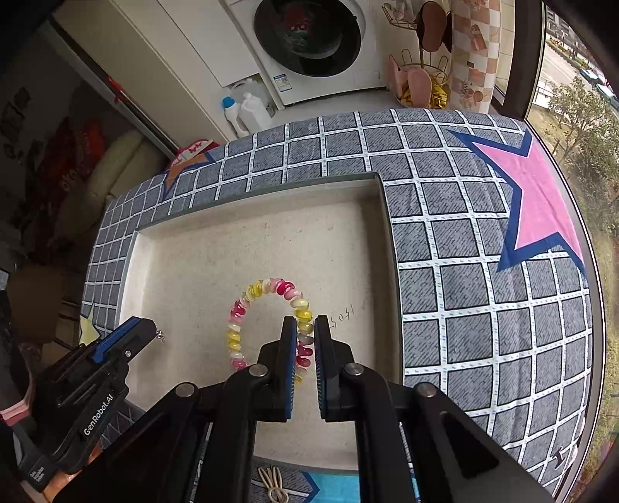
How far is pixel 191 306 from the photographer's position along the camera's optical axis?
21.8cm

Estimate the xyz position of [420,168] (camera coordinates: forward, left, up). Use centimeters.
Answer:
(19.2, -11.0, 9.0)

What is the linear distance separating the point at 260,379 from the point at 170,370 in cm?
19.7

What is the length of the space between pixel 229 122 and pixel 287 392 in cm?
133.7

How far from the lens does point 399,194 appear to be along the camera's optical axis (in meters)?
0.191

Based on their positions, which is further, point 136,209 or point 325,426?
point 136,209

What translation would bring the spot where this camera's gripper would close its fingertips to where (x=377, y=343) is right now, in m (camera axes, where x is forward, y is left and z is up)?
(0.027, -0.051, -0.019)

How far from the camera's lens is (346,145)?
22.7 cm

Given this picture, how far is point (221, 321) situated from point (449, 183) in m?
0.242

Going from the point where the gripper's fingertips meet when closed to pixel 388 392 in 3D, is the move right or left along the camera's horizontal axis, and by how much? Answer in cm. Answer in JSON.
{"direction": "right", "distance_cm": 2.5}

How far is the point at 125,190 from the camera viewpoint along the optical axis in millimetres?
880

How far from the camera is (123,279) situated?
9.11 inches

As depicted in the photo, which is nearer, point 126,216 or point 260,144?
point 260,144

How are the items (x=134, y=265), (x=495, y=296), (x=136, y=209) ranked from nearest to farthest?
(x=495, y=296), (x=134, y=265), (x=136, y=209)

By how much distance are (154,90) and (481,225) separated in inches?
44.97

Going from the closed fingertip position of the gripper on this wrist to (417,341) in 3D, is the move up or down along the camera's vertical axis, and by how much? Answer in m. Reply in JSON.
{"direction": "down", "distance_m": 0.019}

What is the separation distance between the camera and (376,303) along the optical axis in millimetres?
166

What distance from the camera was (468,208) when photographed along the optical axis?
6.49 inches

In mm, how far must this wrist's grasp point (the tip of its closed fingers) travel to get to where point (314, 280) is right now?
63

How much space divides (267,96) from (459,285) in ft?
4.483

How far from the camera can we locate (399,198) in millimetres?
190

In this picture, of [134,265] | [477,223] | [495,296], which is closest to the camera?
[495,296]

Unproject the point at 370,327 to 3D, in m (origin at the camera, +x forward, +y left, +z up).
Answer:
(0.162, -0.048, -0.045)

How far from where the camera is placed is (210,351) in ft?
0.637

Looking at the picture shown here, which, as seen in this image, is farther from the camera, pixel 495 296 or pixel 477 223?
pixel 477 223

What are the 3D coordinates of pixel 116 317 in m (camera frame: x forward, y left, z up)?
(0.214, 0.222, -0.063)

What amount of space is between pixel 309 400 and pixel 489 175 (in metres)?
0.256
